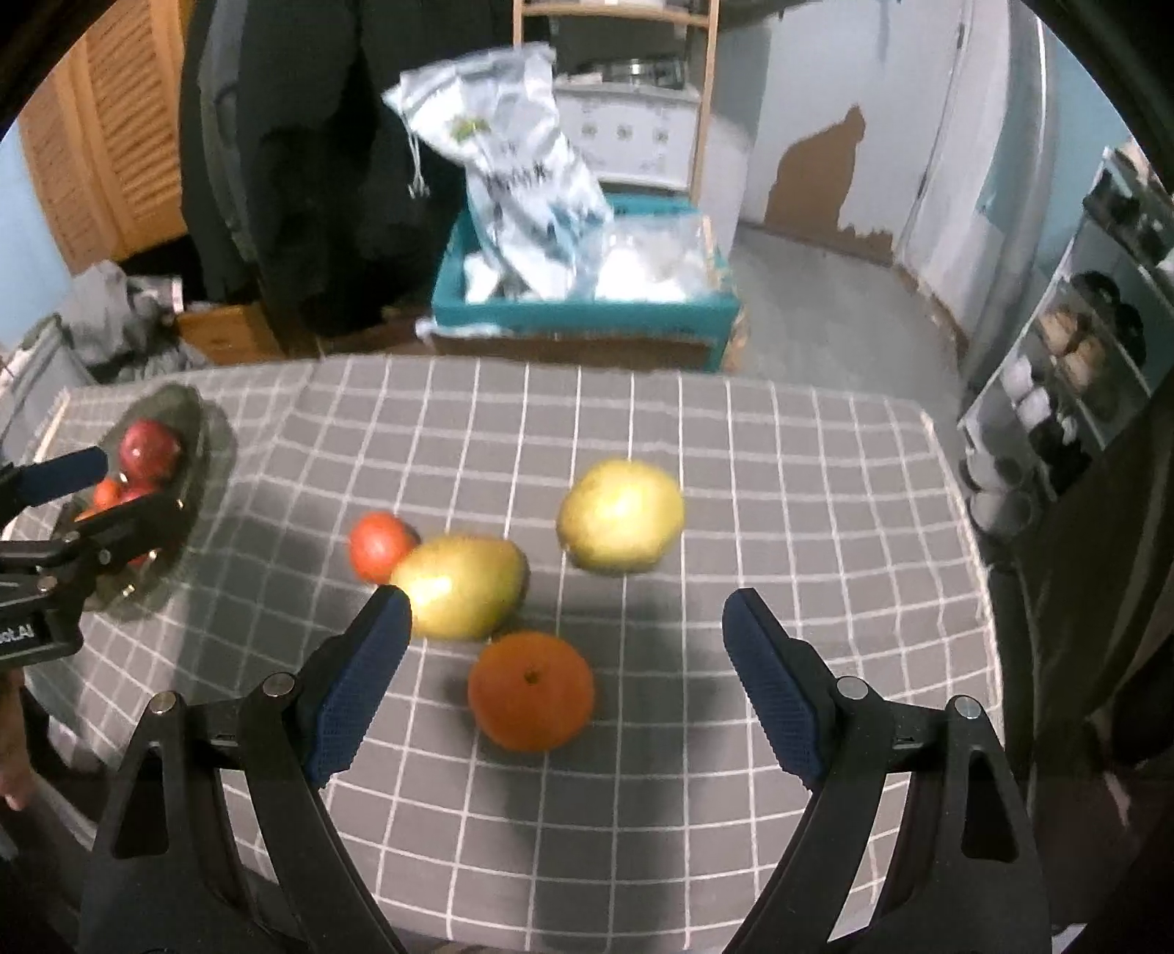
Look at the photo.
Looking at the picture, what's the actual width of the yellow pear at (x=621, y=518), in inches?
Around 2.6 in
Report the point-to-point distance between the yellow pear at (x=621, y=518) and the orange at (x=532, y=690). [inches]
Around 4.1 in
